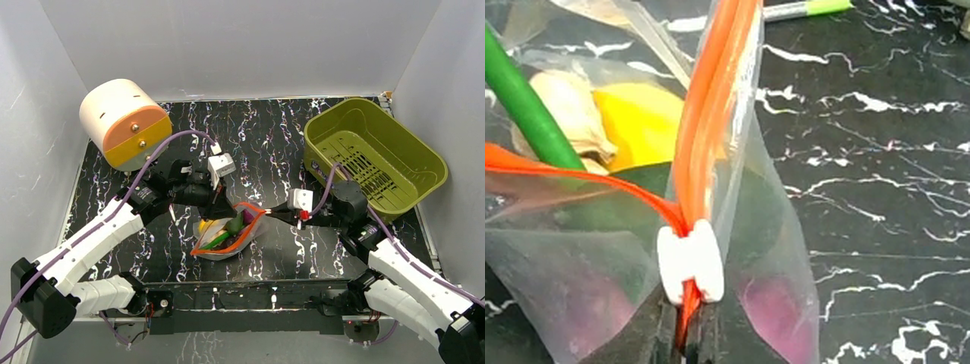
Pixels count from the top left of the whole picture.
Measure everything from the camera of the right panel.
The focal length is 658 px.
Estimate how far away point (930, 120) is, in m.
0.496
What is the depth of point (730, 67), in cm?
14.3
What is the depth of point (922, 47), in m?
0.538
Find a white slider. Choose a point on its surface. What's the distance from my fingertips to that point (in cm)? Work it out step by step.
Where the fingertips would meet: pixel (688, 292), depth ~ 14.9 cm
White slider: pixel (688, 263), depth ~ 13.3 cm
Forward = object depth - fingertip depth = 13.3 - 14.9 = -1.6 cm
Right of the fingertips ~ 0.1 cm
Down from the fingertips ~ -0.8 cm
Distance = sqrt(forward**2 + right**2 + down**2) = sqrt((-1.6)**2 + 0.1**2 + (-0.8)**2) = 1.8 cm
